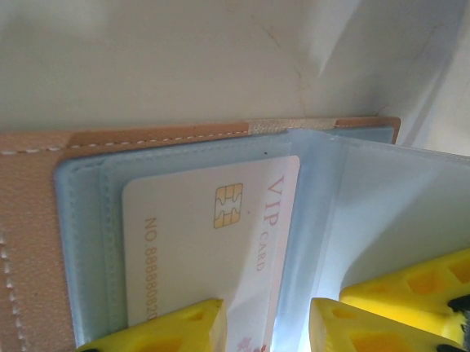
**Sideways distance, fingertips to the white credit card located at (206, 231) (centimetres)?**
1.6 left

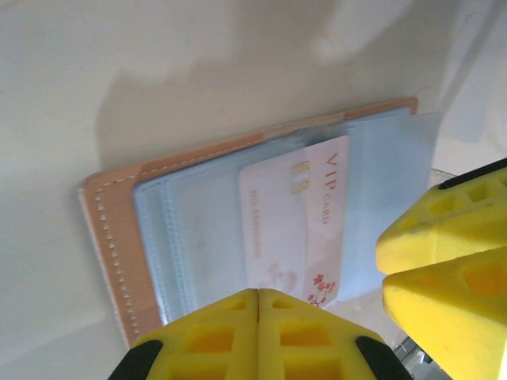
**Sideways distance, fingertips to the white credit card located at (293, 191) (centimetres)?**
1.3 right

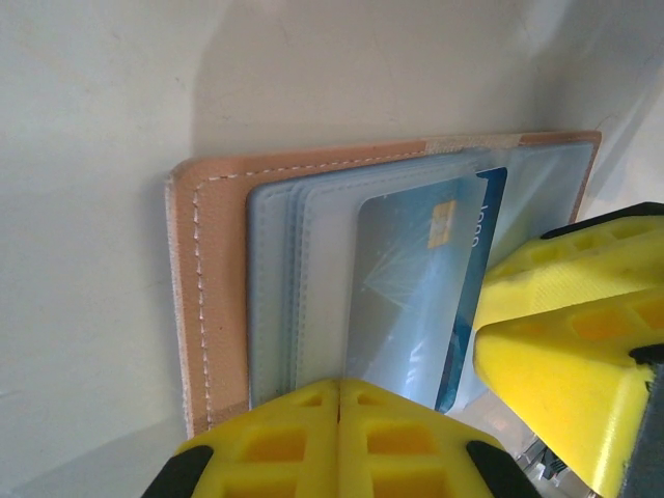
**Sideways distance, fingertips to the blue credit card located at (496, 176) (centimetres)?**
4.2 right

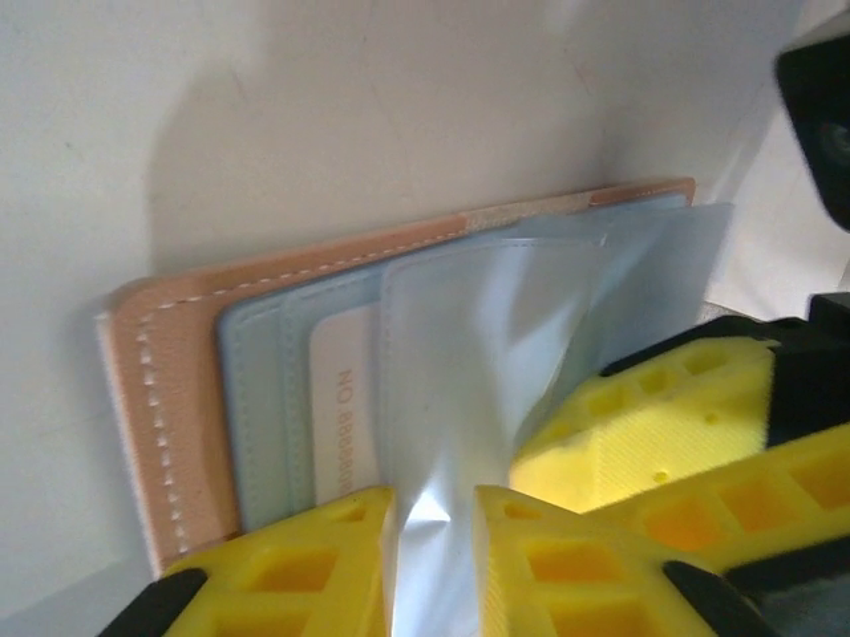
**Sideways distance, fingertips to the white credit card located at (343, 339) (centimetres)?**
1.4 left

